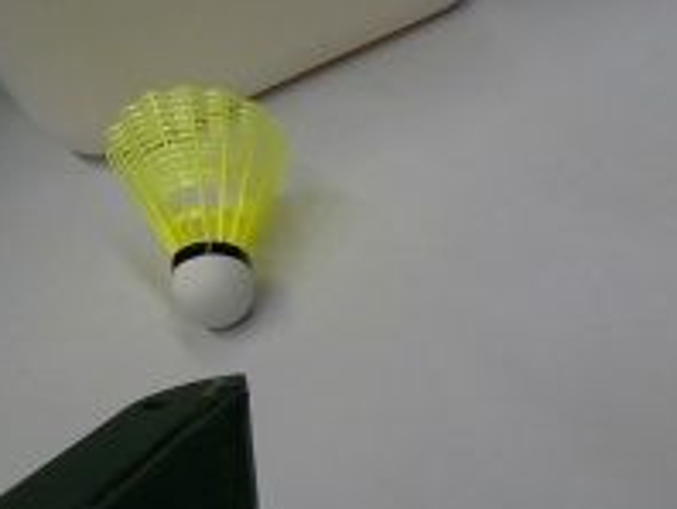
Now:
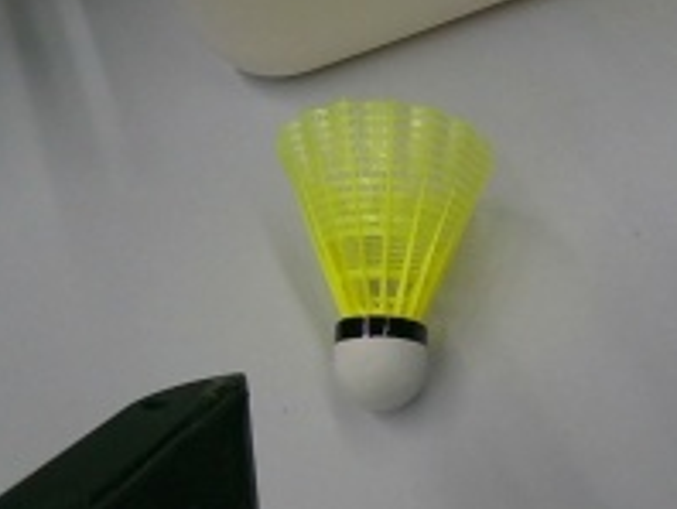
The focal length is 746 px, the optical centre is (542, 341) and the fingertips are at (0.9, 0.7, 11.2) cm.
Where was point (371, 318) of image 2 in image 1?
[196, 245]
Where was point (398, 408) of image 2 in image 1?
[233, 324]
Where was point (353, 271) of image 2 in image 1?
[178, 216]
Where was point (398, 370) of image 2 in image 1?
[226, 283]
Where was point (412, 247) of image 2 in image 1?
[223, 192]
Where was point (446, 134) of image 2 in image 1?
[238, 109]
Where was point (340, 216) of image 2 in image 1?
[160, 178]
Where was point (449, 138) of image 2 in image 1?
[241, 112]
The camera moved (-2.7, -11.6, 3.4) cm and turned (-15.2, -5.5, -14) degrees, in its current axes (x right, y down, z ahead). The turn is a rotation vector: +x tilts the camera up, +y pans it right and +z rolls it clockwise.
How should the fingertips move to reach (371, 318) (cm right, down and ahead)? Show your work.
Same point in image 1: (196, 245)
Lens distortion: small
With the camera's turn undone = (196, 245) rotated by (15.2, 5.5, 14) degrees = (313, -38)
Parallax in y = -38 - 318 = -356 px
Pixels from centre = -38 - 341 = -379 px
Depth = (focal length * move down - pixels from centre * move ahead) / parallax = (746 * (-11.6) - (-379) * 3.4) / (-356) = (-8653.6 - (-1288.6)) / (-356) = -7365 / (-356) = 20.7 cm
Right of the camera = (x - centre x) * depth / focal length = (371 - 542) * 20.7 / 746 = -4.7 cm
Down from the camera = (y - centre y) * depth / focal length = (318 - 341) * 20.7 / 746 = -0.6 cm
Offset = (right, down, depth) - fingertips = (-4.7, -0.6, 20.7) - (0.9, 0.7, 11.2) = (-5.6, -1.3, 9.5) cm
Between the fingers? no
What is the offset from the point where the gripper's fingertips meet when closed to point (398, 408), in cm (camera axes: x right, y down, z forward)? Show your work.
Same point in image 1: (233, 324)
Lens distortion: small
With the camera's turn undone = (233, 324) rotated by (15.2, 5.5, 14) degrees = (337, 57)
Parallax in y = 57 - 408 = -351 px
Pixels from centre = 57 - 341 = -284 px
Depth = (focal length * move down - pixels from centre * move ahead) / parallax = (746 * (-11.6) - (-284) * 3.4) / (-351) = (-8653.6 - (-965.6)) / (-351) = -7688 / (-351) = 21.9 cm
Right of the camera = (x - centre x) * depth / focal length = (398 - 542) * 21.9 / 746 = -4.2 cm
Down from the camera = (y - centre y) * depth / focal length = (408 - 341) * 21.9 / 746 = 2.0 cm
Offset = (right, down, depth) - fingertips = (-4.2, 2.0, 21.9) - (0.9, 0.7, 11.2) = (-5.1, 1.3, 10.7) cm
Between the fingers? no
